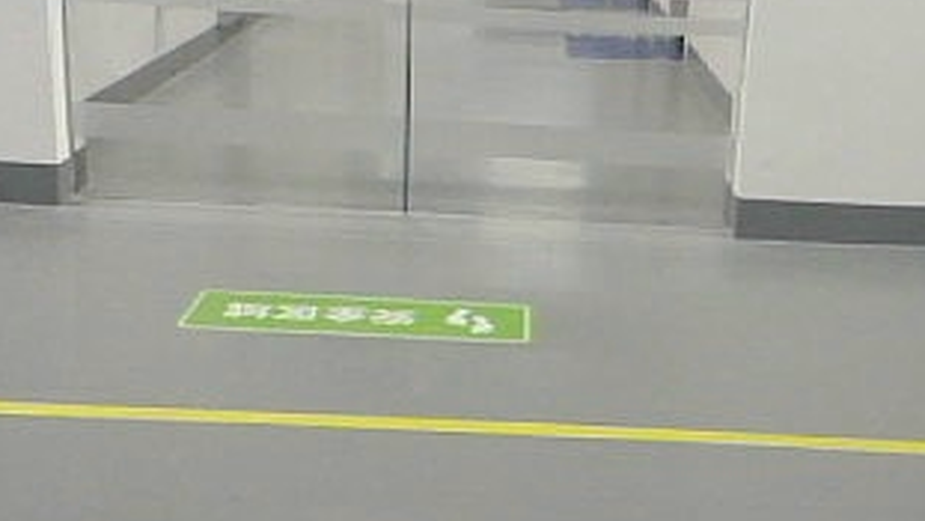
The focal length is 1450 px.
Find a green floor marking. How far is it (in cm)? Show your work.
Location: (328, 314)
Edges: (189, 308), (530, 324)
Apparent size = √((530 − 189)² + (324 − 308)²) = 341 px
Physical size ≈ 74.3 cm
Depth = focal length × physical size ÷ apparent size = 1450 × 74.3 ÷ 341 = 315.9 cm
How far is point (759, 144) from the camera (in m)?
3.938
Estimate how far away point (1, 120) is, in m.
3.866
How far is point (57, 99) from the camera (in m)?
3.864
